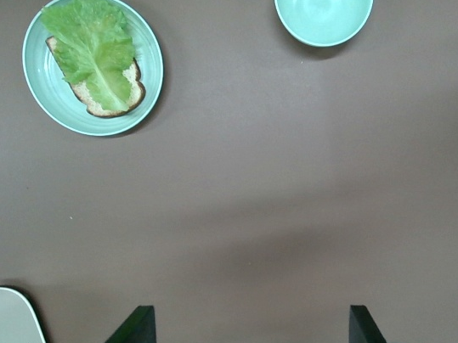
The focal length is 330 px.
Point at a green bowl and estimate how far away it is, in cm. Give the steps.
Location: (323, 13)
Endpoints: (278, 14), (369, 14)
Span in pixels = 369 − 278 = 91 px
Actual span ≈ 12.6 cm
Depth = focal length × actual span / span in pixels = 330 × 12.6 / 91 = 45.7 cm
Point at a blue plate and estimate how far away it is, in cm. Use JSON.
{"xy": [53, 93], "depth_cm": 48.9}
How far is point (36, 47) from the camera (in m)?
0.476
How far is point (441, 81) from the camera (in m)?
0.516
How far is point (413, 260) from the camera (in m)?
0.563
